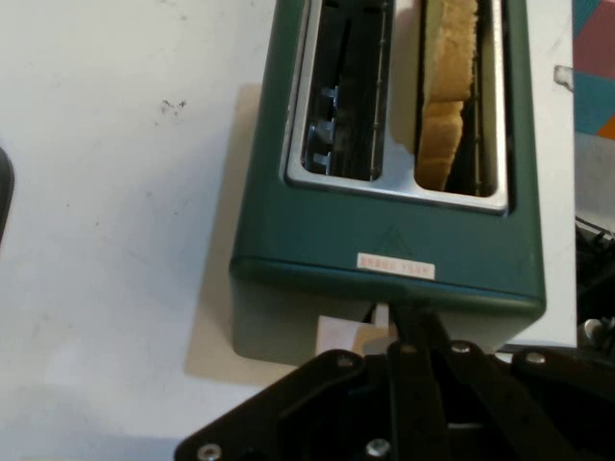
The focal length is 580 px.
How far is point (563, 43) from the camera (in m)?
0.500
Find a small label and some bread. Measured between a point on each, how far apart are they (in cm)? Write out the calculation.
Small label: at (406, 268), depth ≈ 22.0 cm
Bread: at (452, 18), depth ≈ 21.5 cm
Gap in the image plane ≈ 9.4 cm
Depth gap = 22.0 − 21.5 = 0.5 cm
Straight-line distance = √(gap in the image plane² + depth gap²) = √(9.4² + 0.5²) = 9.4 cm
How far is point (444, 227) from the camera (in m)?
0.230
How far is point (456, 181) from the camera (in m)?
0.277
